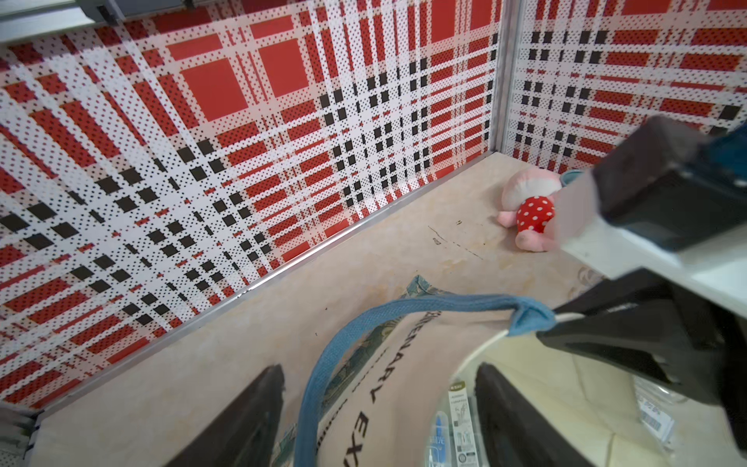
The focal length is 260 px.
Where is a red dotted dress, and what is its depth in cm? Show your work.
Location: (535, 213)
Edges: (534, 231), (536, 196)
Size in pixels = √((536 - 534)² + (231 - 196)²) = 35 px
True size ≈ 6.5 cm
Distance = focal length × true size / size in pixels = 260 × 6.5 / 35 = 48.3 cm
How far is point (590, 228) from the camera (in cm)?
10.0
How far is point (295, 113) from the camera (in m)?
0.497
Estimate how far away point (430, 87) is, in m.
0.636
